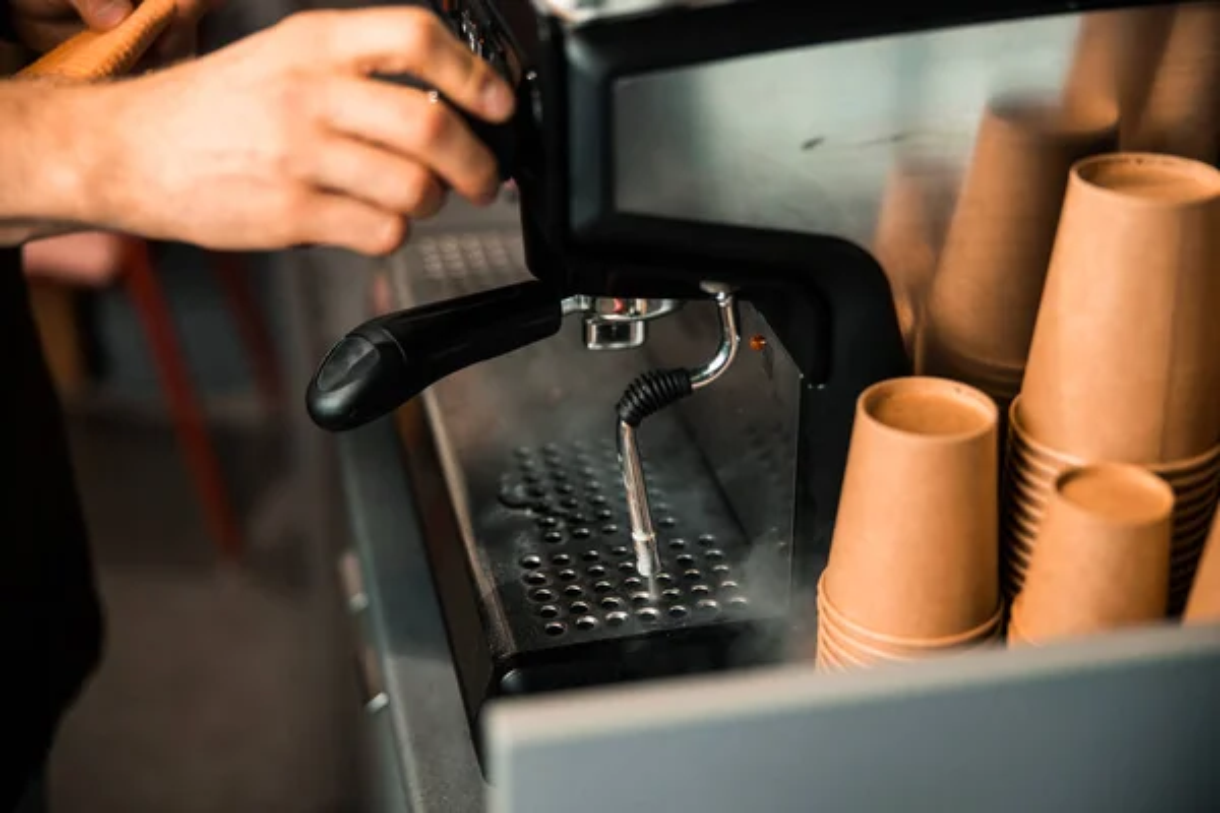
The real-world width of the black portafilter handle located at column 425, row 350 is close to 3.5 cm.
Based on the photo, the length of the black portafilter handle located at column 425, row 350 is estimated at 12.5 cm.
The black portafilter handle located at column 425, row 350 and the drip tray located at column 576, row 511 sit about 22.8 cm from each other.
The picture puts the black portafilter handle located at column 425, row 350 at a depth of 106.4 cm.
